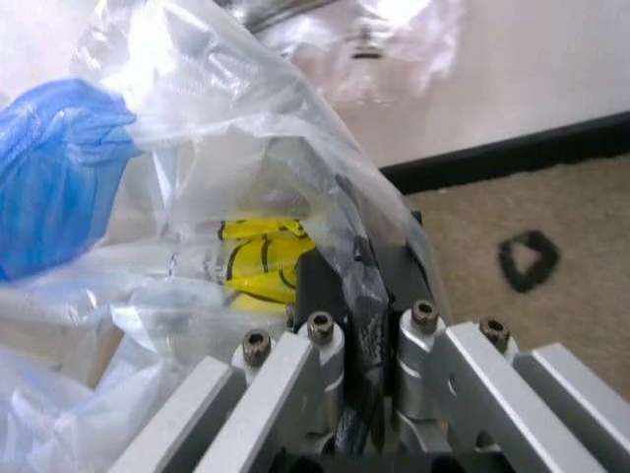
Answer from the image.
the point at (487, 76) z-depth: 38.7 cm
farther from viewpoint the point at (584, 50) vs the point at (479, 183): the point at (479, 183)
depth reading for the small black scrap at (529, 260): 41.0 cm
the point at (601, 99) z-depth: 37.7 cm
